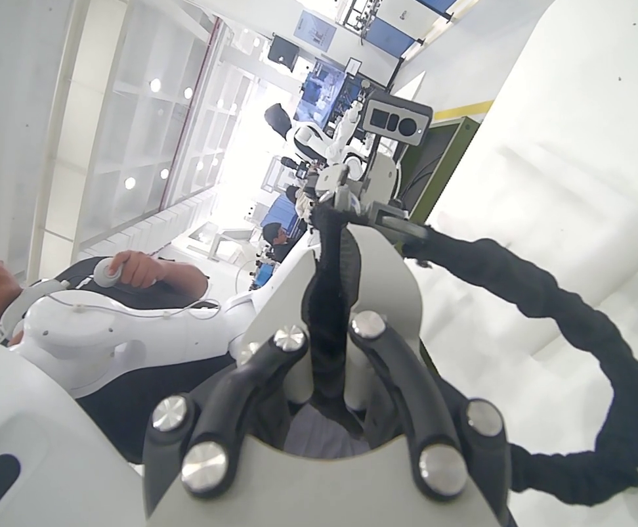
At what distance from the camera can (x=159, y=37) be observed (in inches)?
177.41

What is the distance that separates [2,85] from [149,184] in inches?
109.93

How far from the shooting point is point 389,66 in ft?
16.904

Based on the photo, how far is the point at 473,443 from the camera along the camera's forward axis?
64mm

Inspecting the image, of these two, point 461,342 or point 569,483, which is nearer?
point 569,483

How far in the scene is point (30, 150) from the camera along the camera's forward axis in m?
3.593

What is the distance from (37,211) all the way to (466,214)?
5.269 meters

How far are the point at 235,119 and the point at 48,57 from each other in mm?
3202

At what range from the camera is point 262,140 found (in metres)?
6.108

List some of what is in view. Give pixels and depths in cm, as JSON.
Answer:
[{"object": "black sleeve", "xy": [331, 298], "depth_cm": 12.3}]

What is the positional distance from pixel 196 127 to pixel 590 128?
6.631 m

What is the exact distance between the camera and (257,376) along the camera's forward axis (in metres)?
0.076

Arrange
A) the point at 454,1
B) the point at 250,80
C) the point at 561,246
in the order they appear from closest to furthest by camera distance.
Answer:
the point at 561,246 → the point at 454,1 → the point at 250,80

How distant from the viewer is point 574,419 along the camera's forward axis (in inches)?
9.45

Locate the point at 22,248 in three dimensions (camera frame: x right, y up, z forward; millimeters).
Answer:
(-3975, 202, 4116)

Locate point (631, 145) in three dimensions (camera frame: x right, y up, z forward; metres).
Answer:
(0.299, 0.113, 0.273)

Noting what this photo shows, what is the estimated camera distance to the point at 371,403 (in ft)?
0.290

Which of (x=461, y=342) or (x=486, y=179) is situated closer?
(x=461, y=342)
